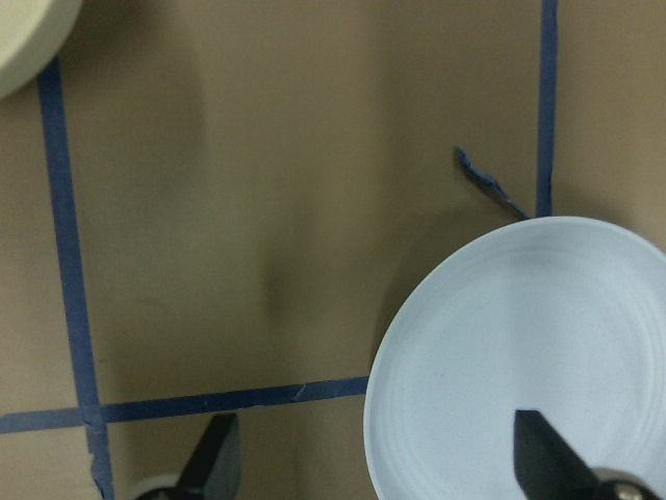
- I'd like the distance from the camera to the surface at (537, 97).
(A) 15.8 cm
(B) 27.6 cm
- (B) 27.6 cm
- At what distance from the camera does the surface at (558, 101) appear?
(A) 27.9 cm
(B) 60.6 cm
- (A) 27.9 cm
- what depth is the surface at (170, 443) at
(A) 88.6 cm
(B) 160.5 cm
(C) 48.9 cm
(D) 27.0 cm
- (D) 27.0 cm
